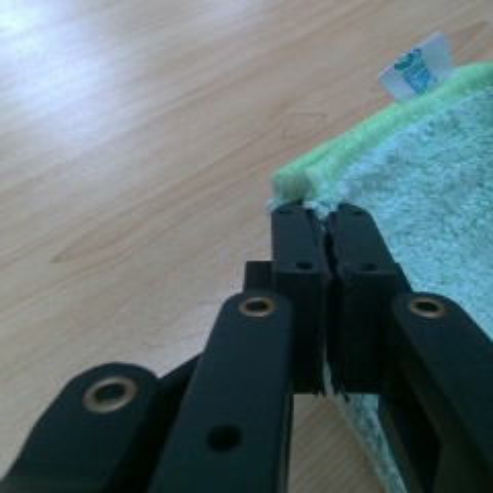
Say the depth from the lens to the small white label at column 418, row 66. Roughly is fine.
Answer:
~12 centimetres
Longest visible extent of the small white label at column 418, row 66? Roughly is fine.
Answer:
~2 centimetres
